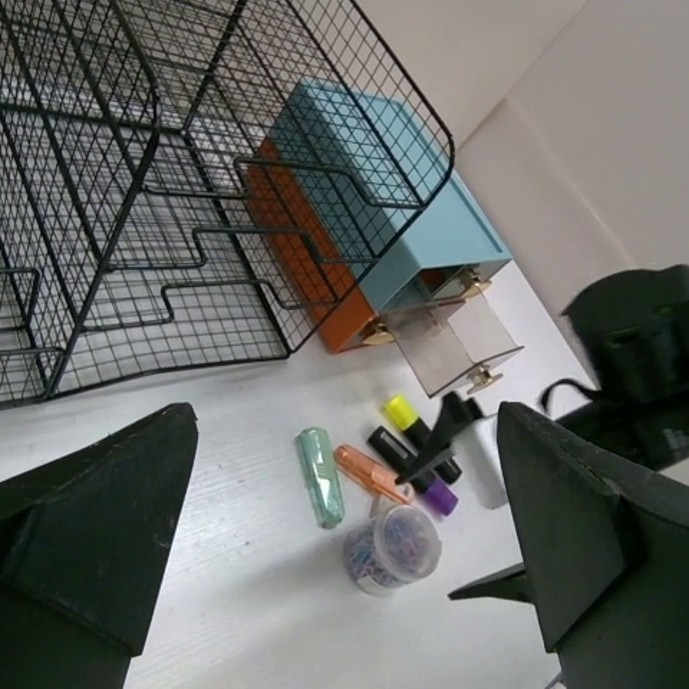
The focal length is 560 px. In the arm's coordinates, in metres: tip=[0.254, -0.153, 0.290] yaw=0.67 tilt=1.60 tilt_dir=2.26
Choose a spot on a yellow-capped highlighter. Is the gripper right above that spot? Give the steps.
Yellow-capped highlighter: pixel (399, 414)
Spot straight below the gripper: (94, 646)
Offset right in the image: about 0.222 m
Offset up in the image: about 0.241 m
Image right, in the arm's axes = (cos(yaw), sin(yaw)) = (cos(0.67), sin(0.67)) = (0.784, 0.621)
Image up, in the arm's axes = (-sin(yaw), cos(yaw)) = (-0.621, 0.784)
Move = offset right * image right + offset up * image up = 0.222 * (0.784, 0.621) + 0.241 * (-0.621, 0.784) = (0.024, 0.327) m
Goal = tip + move = (0.254, -0.153) + (0.024, 0.327) = (0.278, 0.174) m
Distance to move = sqrt(0.024^2 + 0.327^2) = 0.328 m
Lined up (within 0.02 m)? 0.328 >= 0.02, so no
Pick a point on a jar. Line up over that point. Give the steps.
Jar: pixel (394, 546)
Spot straight below the gripper: (94, 646)
Offset right in the image: about 0.186 m
Offset up in the image: about 0.086 m
Image right, in the arm's axes = (cos(yaw), sin(yaw)) = (cos(0.67), sin(0.67)) = (0.784, 0.621)
Image up, in the arm's axes = (-sin(yaw), cos(yaw)) = (-0.621, 0.784)
Move = offset right * image right + offset up * image up = 0.186 * (0.784, 0.621) + 0.086 * (-0.621, 0.784) = (0.092, 0.183) m
Goal = tip + move = (0.254, -0.153) + (0.092, 0.183) = (0.346, 0.030) m
Distance to move = sqrt(0.092^2 + 0.183^2) = 0.205 m
Lined up already (within 0.02 m)? 0.205 >= 0.02, so no
